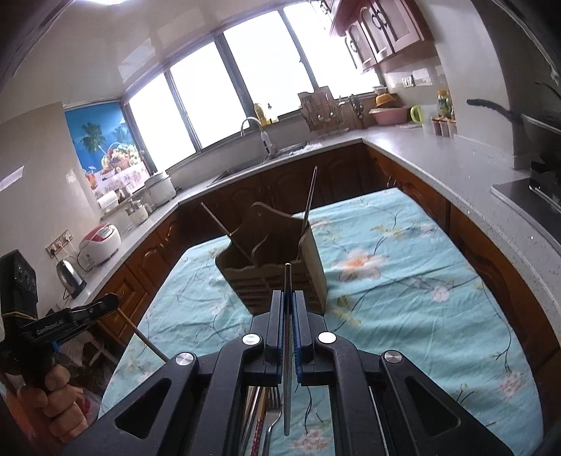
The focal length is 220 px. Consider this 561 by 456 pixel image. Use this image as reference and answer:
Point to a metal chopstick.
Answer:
(288, 351)

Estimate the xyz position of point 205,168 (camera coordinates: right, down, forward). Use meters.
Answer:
(-0.713, -0.638, 1.771)

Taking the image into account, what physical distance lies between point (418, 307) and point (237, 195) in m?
1.27

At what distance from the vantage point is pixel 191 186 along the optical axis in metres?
1.82

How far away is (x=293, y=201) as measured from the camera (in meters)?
1.34

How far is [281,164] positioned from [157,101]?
4.986 ft

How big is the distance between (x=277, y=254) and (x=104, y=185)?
6.105 feet

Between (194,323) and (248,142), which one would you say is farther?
(248,142)

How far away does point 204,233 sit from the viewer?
5.066 feet

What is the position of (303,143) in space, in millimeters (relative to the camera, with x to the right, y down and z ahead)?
(140, -723, 1503)

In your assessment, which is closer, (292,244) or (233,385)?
(233,385)

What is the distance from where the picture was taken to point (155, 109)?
1540mm

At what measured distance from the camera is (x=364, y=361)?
0.210ft

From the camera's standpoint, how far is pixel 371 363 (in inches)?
2.46

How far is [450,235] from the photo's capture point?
0.44 meters

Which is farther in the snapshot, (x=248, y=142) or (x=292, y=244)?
(x=248, y=142)

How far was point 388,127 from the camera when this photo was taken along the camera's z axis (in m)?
1.13

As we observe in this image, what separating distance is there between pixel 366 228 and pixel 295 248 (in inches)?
8.29
